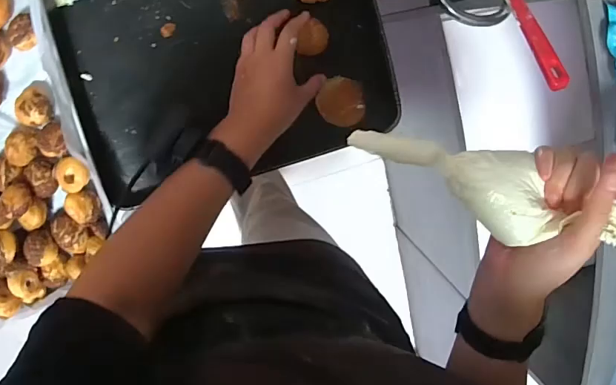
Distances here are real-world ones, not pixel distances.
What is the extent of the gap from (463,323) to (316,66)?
399mm

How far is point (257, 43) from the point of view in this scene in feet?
1.588

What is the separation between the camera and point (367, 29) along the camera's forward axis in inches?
22.12

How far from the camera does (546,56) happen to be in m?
0.327

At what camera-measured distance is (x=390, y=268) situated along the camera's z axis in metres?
2.876

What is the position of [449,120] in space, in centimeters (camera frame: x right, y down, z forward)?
(26.8, -12.9, 82.1)

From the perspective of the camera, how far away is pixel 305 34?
21.07 inches

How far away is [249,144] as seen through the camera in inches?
18.08

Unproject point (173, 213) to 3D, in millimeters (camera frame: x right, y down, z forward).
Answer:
(-112, 19, 374)

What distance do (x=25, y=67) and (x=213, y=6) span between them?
27.1 cm

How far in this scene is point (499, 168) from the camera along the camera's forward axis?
0.927ft

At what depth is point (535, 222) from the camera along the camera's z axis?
0.283 m

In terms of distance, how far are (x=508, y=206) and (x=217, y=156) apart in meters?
0.275

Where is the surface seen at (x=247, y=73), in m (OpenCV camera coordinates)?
(-0.065, -0.127, 0.477)

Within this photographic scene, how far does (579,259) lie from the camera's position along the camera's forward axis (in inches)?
10.72
